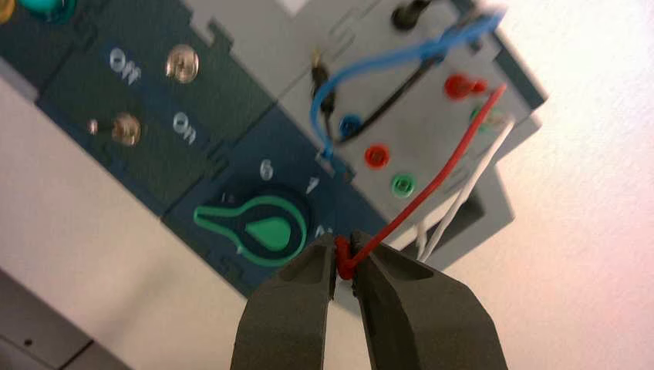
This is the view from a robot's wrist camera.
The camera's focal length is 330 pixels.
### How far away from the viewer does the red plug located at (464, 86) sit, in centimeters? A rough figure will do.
Roughly 17 cm.

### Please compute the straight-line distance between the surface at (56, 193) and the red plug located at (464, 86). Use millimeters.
About 362 mm apart.

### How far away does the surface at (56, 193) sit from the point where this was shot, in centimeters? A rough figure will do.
Maybe 31 cm.

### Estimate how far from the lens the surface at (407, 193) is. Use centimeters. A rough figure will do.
Close to 19 cm.

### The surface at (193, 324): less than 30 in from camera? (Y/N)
Y.

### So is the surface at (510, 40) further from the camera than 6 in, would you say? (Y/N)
Y.

